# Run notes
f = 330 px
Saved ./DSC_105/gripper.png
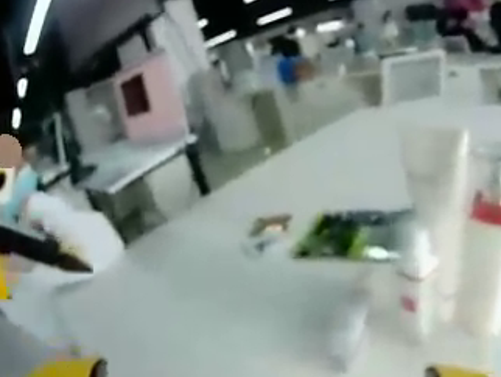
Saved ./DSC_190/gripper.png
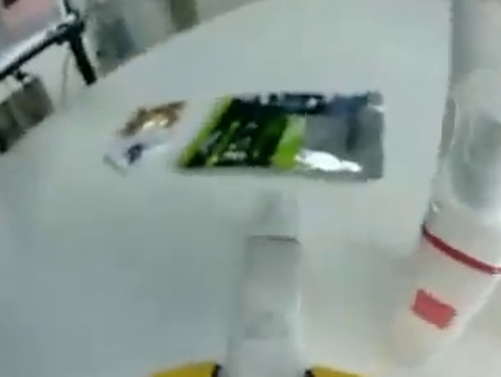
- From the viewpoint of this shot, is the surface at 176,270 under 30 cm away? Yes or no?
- Yes.
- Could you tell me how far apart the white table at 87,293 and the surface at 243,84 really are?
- ~27 cm.
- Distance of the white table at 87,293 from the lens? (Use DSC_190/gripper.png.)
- ~19 cm.
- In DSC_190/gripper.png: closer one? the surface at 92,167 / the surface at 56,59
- The surface at 92,167.
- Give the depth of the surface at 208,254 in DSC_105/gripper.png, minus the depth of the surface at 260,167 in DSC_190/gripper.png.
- 28 cm.
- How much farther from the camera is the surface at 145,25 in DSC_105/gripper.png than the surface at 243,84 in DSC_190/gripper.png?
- 26 cm.
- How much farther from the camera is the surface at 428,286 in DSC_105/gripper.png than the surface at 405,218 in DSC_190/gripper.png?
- 3 cm.
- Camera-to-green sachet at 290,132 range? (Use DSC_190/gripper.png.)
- ~27 cm.
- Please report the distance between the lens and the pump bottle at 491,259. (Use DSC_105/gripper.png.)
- ~19 cm.
